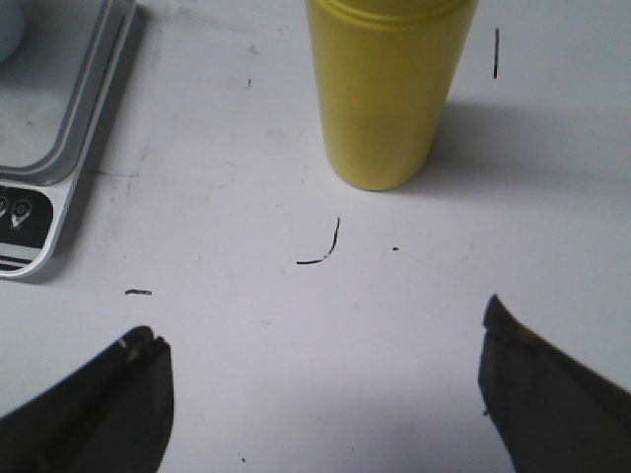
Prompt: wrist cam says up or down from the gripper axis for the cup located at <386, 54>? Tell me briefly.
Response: Go up to aim at the cup located at <386, 54>.

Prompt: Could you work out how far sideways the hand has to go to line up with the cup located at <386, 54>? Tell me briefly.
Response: Best guess: 0.8 inches right.

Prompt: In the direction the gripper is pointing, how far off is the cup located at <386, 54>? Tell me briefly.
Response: Close to 3.0 inches.

